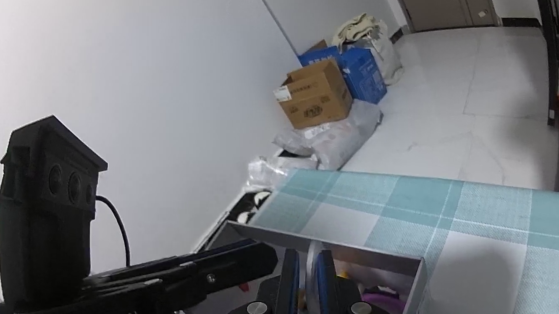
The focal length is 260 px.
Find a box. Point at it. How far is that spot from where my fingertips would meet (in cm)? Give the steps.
Where the fingertips would meet: pixel (309, 261), depth: about 12.9 cm
Box: pixel (313, 96), depth: about 98.9 cm
Ahead = object depth - fingertip depth = 98.9 - 12.9 = 86.0 cm
Right of the fingertips: about 2.2 cm
Down from the fingertips: about -41.2 cm
Distance = sqrt(ahead^2 + right^2 + down^2) = sqrt(86.0^2 + 2.2^2 + (-41.2)^2) = 95.4 cm
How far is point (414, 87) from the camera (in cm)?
120.7
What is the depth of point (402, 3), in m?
1.72
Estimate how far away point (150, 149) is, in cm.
79.1
